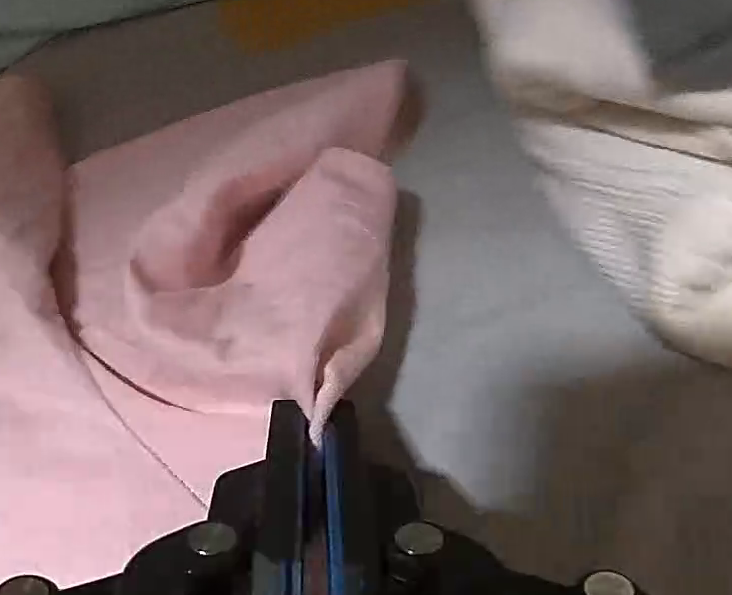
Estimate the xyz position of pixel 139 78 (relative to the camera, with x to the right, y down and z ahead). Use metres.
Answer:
(-0.102, -0.099, 0.251)

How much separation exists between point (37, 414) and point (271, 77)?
0.15 meters

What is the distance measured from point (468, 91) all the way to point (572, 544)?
5.57 inches

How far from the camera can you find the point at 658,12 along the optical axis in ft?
0.36

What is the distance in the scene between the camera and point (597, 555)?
10.7 centimetres

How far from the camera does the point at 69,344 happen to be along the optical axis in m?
0.16

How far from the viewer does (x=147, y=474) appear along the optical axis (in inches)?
5.31

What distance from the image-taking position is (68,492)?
13.8cm

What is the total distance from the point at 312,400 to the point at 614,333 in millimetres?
69

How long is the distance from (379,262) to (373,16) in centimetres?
13.5

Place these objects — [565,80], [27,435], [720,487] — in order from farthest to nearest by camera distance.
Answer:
[27,435] > [565,80] > [720,487]

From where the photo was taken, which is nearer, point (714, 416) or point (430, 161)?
point (714, 416)

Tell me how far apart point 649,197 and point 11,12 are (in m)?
0.35

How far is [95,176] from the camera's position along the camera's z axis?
0.20m

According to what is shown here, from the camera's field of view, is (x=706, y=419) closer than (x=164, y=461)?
Yes

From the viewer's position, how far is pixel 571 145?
14.7 cm

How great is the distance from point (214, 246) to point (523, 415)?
0.09m

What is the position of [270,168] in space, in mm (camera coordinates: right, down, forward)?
(-25, -34, 159)

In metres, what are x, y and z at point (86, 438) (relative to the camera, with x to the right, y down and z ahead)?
(-0.072, 0.038, 0.145)

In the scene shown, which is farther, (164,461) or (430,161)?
(430,161)

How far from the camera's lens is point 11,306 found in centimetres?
16.9

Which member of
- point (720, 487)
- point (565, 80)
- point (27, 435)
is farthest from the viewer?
point (27, 435)

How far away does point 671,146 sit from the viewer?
122mm
